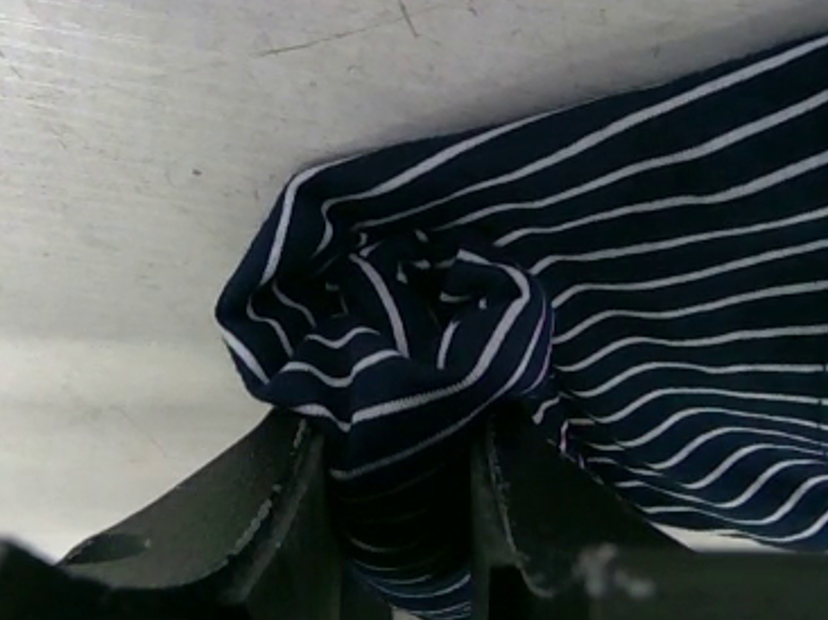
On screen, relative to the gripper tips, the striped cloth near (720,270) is higher.
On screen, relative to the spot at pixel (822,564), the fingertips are higher.
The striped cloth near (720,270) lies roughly 52 mm from the fingertips.
